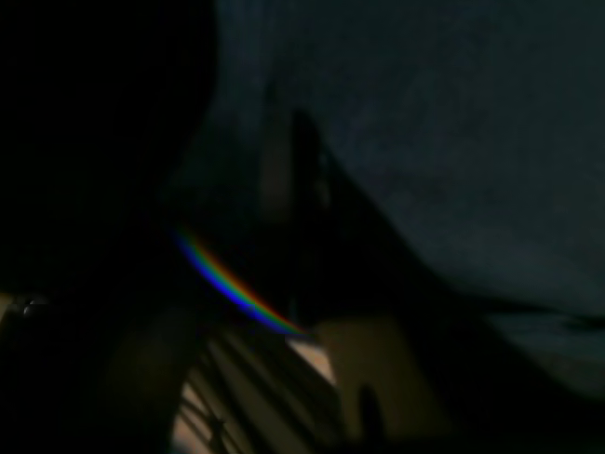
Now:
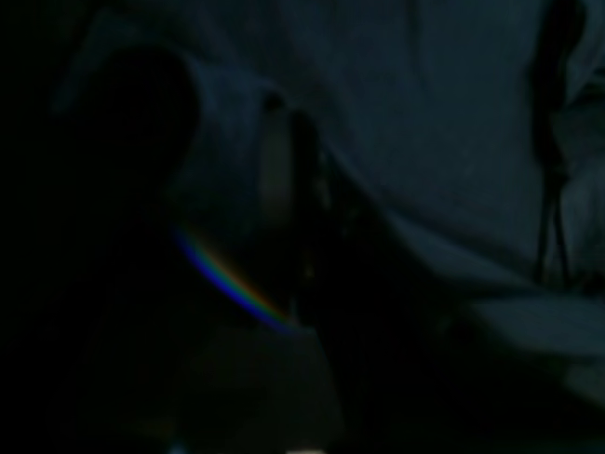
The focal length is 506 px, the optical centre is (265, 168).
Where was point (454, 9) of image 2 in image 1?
out of view
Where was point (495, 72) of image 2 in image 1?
out of view
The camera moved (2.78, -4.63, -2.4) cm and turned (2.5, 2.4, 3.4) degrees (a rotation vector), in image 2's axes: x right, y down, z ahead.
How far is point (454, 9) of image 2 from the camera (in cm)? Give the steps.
In image 1: out of view, so can't triangulate
Depth by eye ≈ 24.9 cm
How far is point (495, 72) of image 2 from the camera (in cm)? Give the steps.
In image 1: out of view, so can't triangulate
Depth by eye ≈ 27.8 cm
